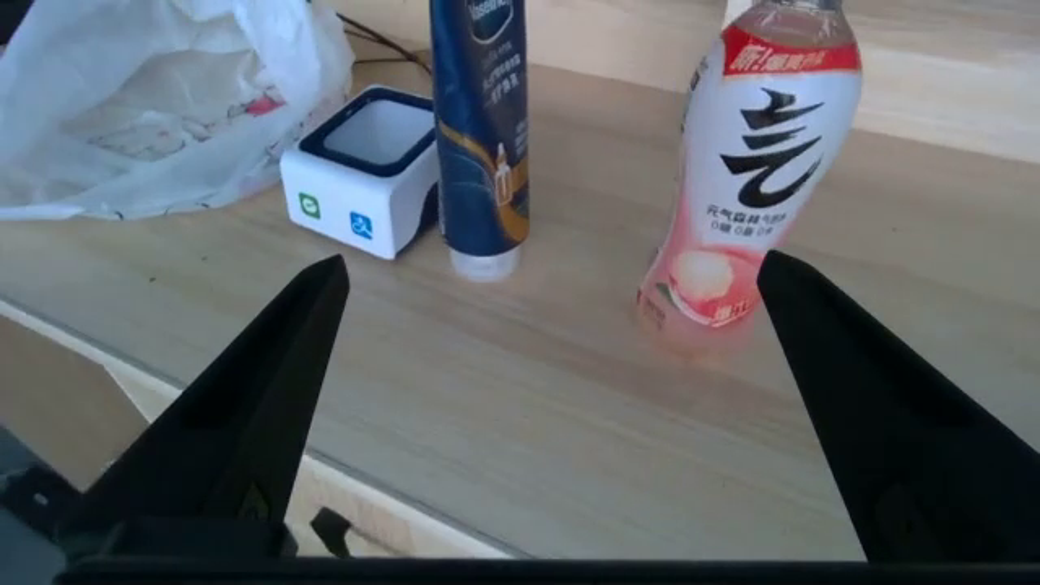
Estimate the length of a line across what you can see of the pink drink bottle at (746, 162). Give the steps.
Physical size ≈ 5.5 cm
Edges: (683, 147), (820, 181)
Size in pixels = √((820 − 683)² + (181 − 147)²) = 141 px
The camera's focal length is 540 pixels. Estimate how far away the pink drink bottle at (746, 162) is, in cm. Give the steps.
Depth = focal length × physical size ÷ size in pixels = 540 × 5.5 ÷ 141 = 21.1 cm
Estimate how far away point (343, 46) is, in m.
0.515
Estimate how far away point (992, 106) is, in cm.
44.5
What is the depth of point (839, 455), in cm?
9.2
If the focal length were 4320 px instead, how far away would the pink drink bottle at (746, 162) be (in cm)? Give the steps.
Depth = focal length × physical size ÷ size in pixels = 4320 × 5.5 ÷ 141 = 168.5 cm
